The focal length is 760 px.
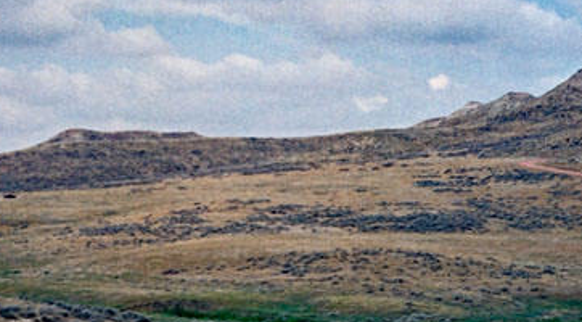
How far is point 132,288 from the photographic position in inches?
1647

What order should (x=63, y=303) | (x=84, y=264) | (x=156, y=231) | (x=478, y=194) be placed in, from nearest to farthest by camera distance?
(x=63, y=303), (x=84, y=264), (x=156, y=231), (x=478, y=194)

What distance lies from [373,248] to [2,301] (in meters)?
27.7

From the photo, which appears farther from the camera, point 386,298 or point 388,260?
point 388,260

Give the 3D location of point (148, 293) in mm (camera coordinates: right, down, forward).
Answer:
(-7589, 7105, 39989)

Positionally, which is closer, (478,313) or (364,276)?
(478,313)

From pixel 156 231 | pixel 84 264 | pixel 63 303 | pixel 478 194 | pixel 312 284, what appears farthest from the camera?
pixel 478 194

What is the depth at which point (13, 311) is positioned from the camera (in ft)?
91.7

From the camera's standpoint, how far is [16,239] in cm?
6222

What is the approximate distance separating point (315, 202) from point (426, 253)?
26.8m

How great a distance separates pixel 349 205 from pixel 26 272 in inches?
1339

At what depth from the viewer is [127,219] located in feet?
230

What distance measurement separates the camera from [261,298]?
39723 millimetres

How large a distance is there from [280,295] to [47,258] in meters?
22.2

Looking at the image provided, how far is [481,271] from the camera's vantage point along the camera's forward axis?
46558mm

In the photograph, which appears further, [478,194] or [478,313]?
[478,194]

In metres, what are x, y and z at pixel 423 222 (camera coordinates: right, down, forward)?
(10.55, 5.13, 64.66)

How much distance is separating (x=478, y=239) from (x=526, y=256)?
683 centimetres

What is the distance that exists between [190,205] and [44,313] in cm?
4719

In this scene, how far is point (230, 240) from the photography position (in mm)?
55890

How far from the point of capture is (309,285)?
42.6m

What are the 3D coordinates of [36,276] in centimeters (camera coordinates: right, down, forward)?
(-1620, 734, 4673)

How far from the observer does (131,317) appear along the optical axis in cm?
3222
